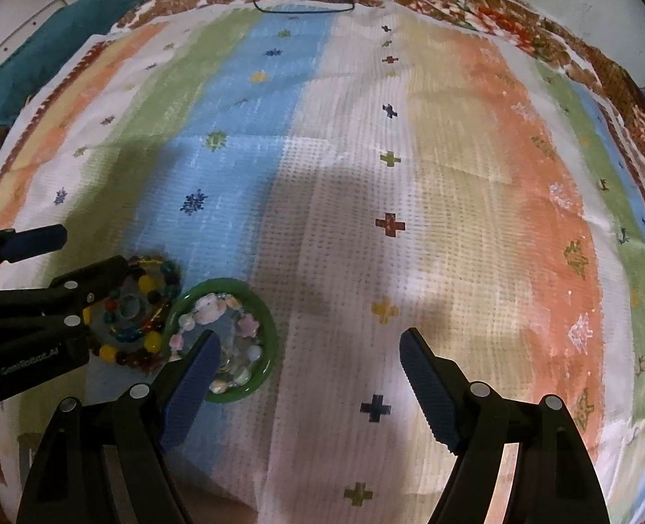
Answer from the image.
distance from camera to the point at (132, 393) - 6.4 cm
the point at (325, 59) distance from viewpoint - 25.9 cm
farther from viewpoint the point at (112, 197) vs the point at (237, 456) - the point at (112, 197)
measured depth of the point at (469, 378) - 14.3 cm
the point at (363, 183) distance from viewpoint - 19.1 cm
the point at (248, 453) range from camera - 12.9 cm
